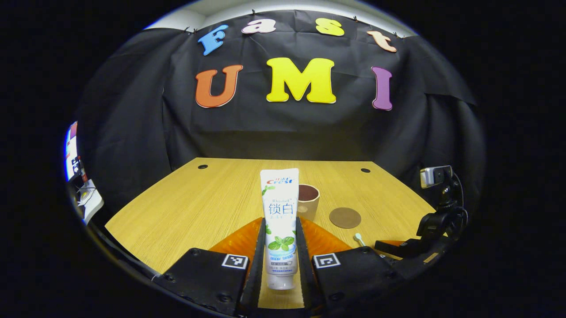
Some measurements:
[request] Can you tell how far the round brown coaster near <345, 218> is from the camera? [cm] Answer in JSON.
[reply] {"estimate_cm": 32.3}
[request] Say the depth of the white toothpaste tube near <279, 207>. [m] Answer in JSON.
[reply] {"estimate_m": 0.128}
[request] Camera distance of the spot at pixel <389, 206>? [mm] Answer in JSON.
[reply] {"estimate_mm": 347}
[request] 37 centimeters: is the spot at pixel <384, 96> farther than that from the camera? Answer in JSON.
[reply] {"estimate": true}
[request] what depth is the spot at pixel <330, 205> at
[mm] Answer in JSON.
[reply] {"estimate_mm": 381}
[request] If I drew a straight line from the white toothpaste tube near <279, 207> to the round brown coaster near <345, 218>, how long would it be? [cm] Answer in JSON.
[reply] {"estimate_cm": 28.7}
